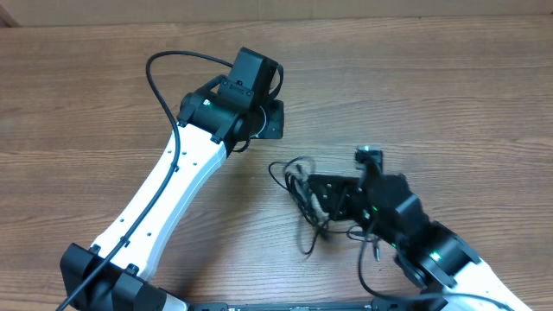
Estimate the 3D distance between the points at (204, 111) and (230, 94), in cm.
6.9
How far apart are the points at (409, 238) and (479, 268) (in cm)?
9.1
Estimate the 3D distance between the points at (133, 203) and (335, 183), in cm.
33.3
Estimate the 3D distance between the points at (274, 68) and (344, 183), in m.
0.225
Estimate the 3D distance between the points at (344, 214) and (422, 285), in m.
0.166
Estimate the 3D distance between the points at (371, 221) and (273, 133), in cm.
21.0
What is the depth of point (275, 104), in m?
0.650
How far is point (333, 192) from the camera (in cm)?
65.1
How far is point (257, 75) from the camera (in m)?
0.535
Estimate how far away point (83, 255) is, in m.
0.402
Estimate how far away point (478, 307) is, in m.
0.488
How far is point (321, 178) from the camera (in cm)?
68.9
